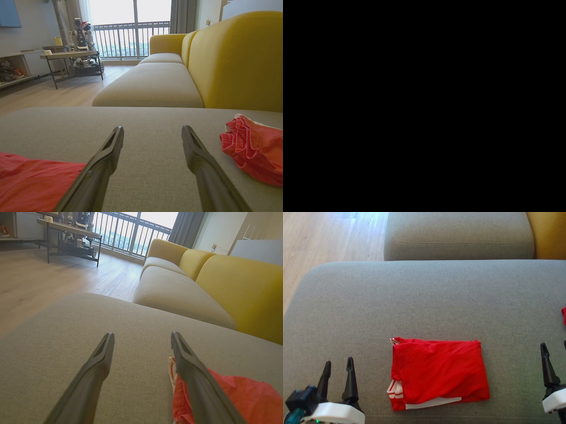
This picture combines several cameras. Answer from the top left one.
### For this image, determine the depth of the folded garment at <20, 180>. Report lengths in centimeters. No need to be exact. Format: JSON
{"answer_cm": 20}

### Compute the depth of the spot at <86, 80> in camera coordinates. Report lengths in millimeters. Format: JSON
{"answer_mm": 2644}

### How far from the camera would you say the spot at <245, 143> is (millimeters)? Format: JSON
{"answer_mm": 228}

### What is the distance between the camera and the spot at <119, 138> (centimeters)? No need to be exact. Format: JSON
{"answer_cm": 10}

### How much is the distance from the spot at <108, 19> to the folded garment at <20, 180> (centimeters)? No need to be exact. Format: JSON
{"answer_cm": 444}

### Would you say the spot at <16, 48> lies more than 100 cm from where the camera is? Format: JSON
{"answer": true}

